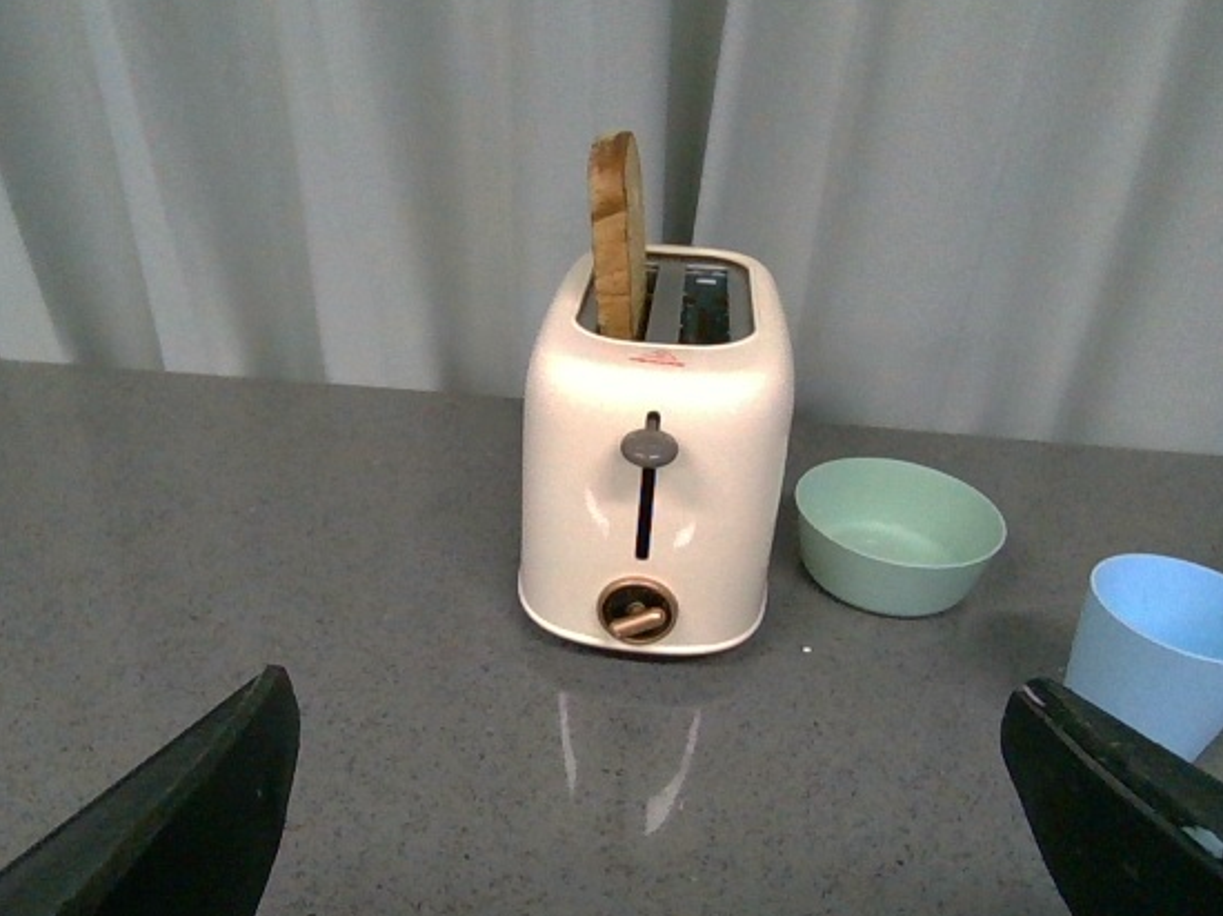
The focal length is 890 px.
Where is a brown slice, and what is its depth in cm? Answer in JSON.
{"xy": [617, 176], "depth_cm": 41.4}
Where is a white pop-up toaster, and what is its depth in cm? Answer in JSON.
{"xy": [657, 436], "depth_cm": 37.0}
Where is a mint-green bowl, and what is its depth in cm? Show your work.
Pixel: (899, 536)
Edge pixels: (801, 536), (1003, 536)
Size in pixels = 1003 − 801 = 202 px
True size ≈ 11.7 cm
Depth = focal length × true size / size in pixels = 890 × 11.7 / 202 = 51.5 cm
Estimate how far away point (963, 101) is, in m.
0.586
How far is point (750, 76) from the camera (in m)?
0.588
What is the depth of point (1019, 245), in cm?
63.8
